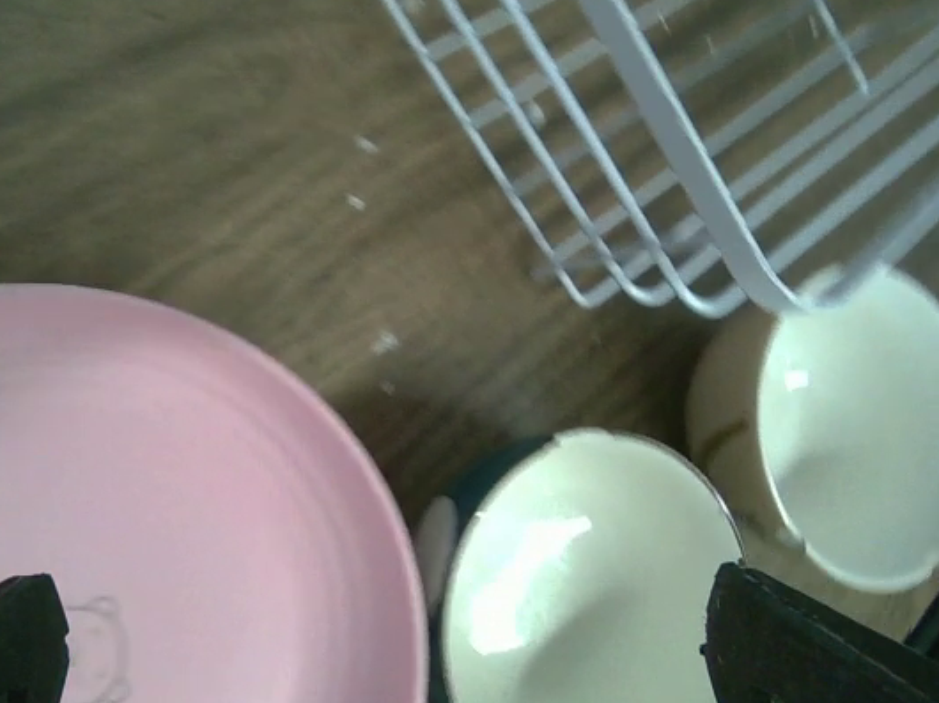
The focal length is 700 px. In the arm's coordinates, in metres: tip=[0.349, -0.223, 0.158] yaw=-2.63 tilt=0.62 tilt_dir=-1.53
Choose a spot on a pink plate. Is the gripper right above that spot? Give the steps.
Pink plate: at (96, 440)
Spot straight below the gripper: (264, 523)
Error right in the picture ~ -0.047 m
Error up in the picture ~ 0.025 m
Picture right, in the arm's axes = (cos(yaw), sin(yaw)) = (cos(-2.63), sin(-2.63)) = (-0.872, -0.490)
Picture up, in the arm's axes = (-sin(yaw), cos(yaw)) = (0.490, -0.872)
Move = error right * picture right + error up * picture up = -0.047 * (-0.872, -0.490) + 0.025 * (0.490, -0.872) = (0.053, 0.001) m
New position = tip + move = (0.349, -0.223) + (0.053, 0.001) = (0.402, -0.222) m
Length of the move = sqrt(0.053**2 + 0.001**2) = 0.053 m
Lined up (within 0.02 m)? 0.053 >= 0.02, so no
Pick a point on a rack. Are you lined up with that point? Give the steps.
Rack: at (737, 151)
Spot straight below the gripper: (264, 523)
Error right in the picture ~ 0.221 m
Error up in the picture ~ 0.155 m
Picture right, in the arm's axes = (cos(yaw), sin(yaw)) = (cos(-2.63), sin(-2.63)) = (-0.872, -0.490)
Picture up, in the arm's axes = (-sin(yaw), cos(yaw)) = (0.490, -0.872)
Move = error right * picture right + error up * picture up = 0.221 * (-0.872, -0.490) + 0.155 * (0.490, -0.872) = (-0.117, -0.243) m
New position = tip + move = (0.349, -0.223) + (-0.117, -0.243) = (0.232, -0.466) m
Length of the move = sqrt((-0.117)**2 + (-0.243)**2) = 0.270 m
Lined up (within 0.02 m)? 0.270 >= 0.02, so no
